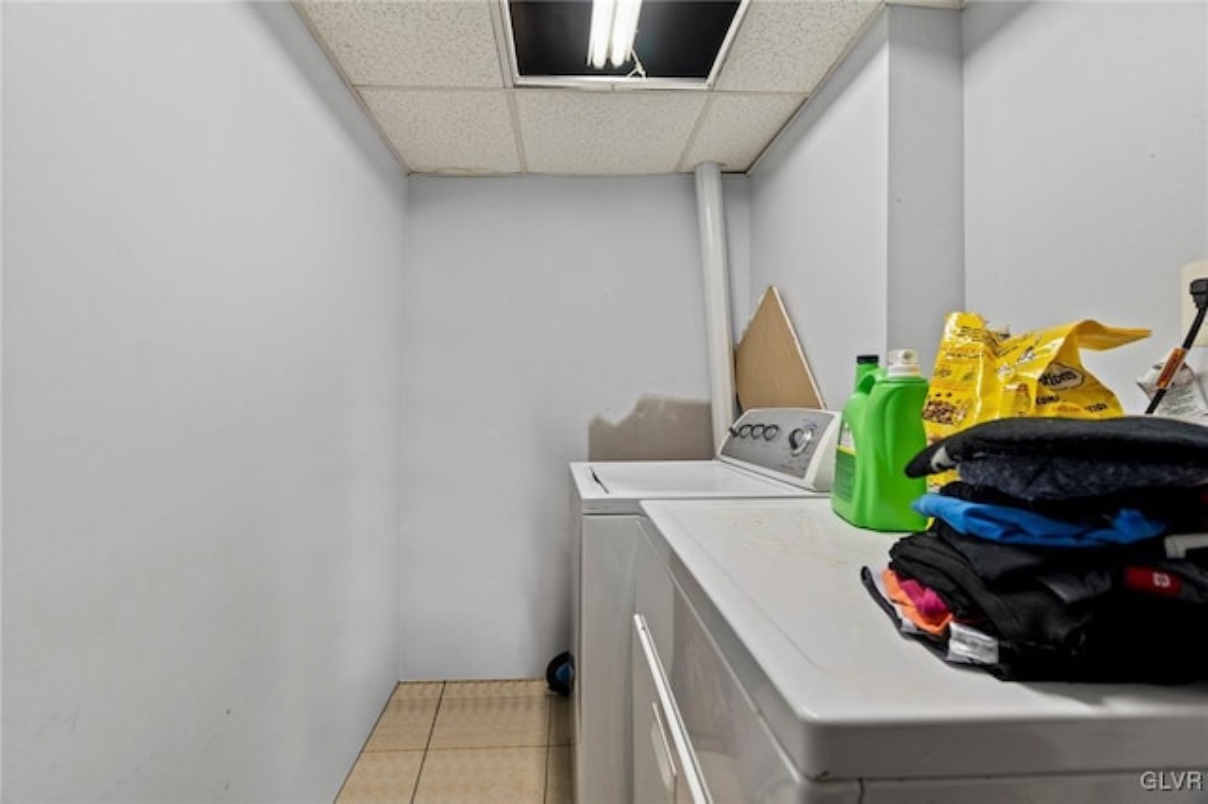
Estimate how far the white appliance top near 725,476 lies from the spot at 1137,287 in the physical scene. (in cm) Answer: 99.5 cm
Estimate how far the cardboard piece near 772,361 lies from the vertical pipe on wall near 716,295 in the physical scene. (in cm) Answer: 34.2 cm
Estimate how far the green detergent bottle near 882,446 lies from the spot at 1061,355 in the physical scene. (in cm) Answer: 30.2 cm
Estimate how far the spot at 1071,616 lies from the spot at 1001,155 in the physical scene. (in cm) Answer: 108.6 cm
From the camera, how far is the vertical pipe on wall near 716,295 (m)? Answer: 2.366 m
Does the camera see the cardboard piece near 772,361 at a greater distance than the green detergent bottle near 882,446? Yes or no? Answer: yes
